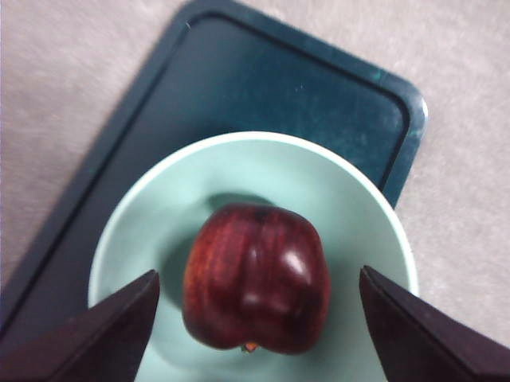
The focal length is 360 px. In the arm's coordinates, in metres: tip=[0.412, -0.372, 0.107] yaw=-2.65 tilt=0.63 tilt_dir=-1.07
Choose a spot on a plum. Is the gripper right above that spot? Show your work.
Plum: at (256, 279)
Going straight down, the gripper lands at: (264, 280)
Offset right in the picture ~ -0.003 m
Offset up in the picture ~ 0.001 m
Picture right, in the arm's axes = (cos(yaw), sin(yaw)) = (cos(-2.65), sin(-2.65)) = (-0.882, -0.472)
Picture up, in the arm's axes = (-sin(yaw), cos(yaw)) = (0.472, -0.882)
Move = offset right * picture right + offset up * picture up = -0.003 * (-0.882, -0.472) + 0.001 * (0.472, -0.882) = (0.003, 0.001) m
Target = tip + move = (0.412, -0.372) + (0.003, 0.001) = (0.415, -0.371) m
Distance to move = sqrt(0.003**2 + 0.001**2) = 0.003 m
Lined up (within 0.02 m)? 0.003 < 0.02, so yes
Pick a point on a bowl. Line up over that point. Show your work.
Bowl: at (136, 230)
Going straight down, the gripper lands at: (264, 280)
Offset right in the picture ~ -0.056 m
Offset up in the picture ~ 0.022 m
Picture right, in the arm's axes = (cos(yaw), sin(yaw)) = (cos(-2.65), sin(-2.65)) = (-0.882, -0.472)
Picture up, in the arm's axes = (-sin(yaw), cos(yaw)) = (0.472, -0.882)
Move = offset right * picture right + offset up * picture up = -0.056 * (-0.882, -0.472) + 0.022 * (0.472, -0.882) = (0.060, 0.007) m
Target = tip + move = (0.412, -0.372) + (0.060, 0.007) = (0.472, -0.365) m
Distance to move = sqrt(0.060**2 + 0.007**2) = 0.060 m
Lined up before the move (within 0.02 m)? 0.060 >= 0.02, so no
